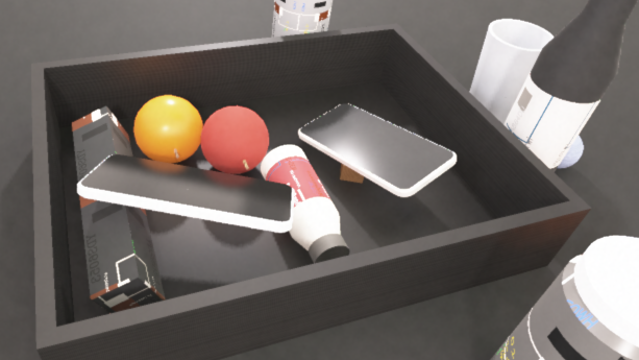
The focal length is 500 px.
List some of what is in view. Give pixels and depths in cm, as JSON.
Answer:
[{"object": "jar", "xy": [601, 339], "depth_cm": 26.4}, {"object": "box", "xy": [114, 225], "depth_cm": 36.2}, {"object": "phone", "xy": [191, 192], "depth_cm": 36.2}, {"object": "bottle", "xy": [582, 57], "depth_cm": 42.6}]

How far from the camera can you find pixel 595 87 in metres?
0.44

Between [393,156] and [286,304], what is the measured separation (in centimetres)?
19.3

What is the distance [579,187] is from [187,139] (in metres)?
0.40

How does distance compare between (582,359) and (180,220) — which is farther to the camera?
(180,220)

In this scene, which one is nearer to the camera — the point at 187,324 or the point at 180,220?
the point at 187,324

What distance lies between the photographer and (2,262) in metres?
0.38

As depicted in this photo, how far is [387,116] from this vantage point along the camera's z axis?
1.935 feet

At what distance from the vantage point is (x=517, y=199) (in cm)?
46.8

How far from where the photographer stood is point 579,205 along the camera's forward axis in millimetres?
416

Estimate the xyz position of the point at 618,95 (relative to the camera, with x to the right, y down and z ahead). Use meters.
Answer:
(0.380, -0.109, 0.695)

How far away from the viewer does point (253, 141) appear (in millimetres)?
450

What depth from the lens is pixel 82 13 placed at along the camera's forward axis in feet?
2.21

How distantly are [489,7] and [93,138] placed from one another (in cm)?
67.4

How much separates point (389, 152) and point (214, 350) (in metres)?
0.24

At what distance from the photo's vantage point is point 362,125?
516mm

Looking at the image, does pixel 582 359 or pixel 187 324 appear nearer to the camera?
pixel 582 359

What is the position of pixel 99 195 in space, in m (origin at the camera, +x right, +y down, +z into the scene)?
(-0.152, 0.011, 0.335)
